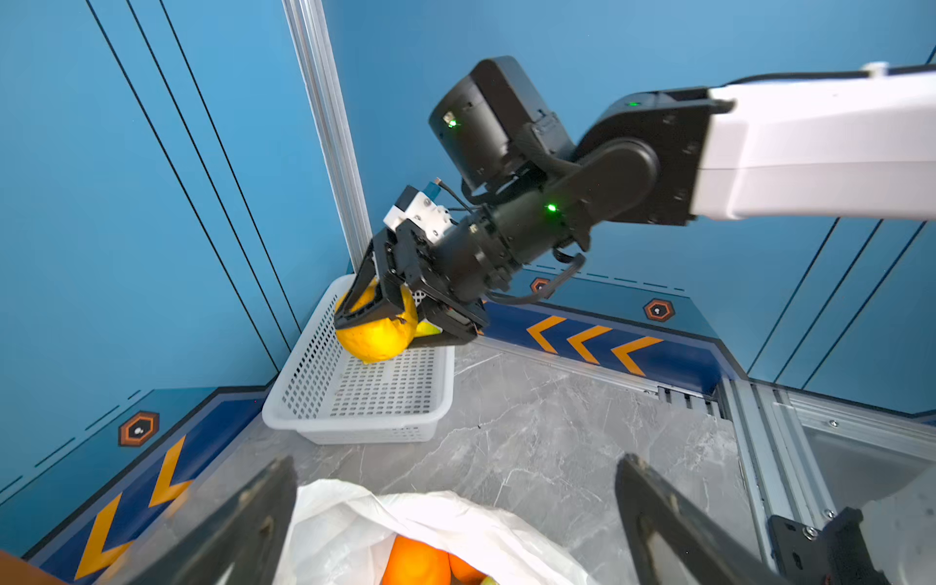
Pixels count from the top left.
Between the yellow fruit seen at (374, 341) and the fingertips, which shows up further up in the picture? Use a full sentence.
The yellow fruit seen at (374, 341) is further up in the picture.

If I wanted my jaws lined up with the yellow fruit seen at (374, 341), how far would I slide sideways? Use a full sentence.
Lining my fingers up with the yellow fruit seen at (374, 341) takes a sideways move of 2.8 in to the left.

